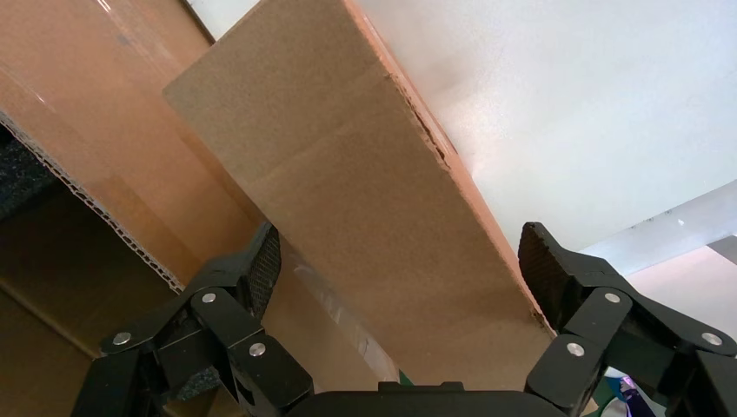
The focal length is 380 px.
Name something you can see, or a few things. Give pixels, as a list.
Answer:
- small box (348, 191)

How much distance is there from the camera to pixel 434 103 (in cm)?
34.4
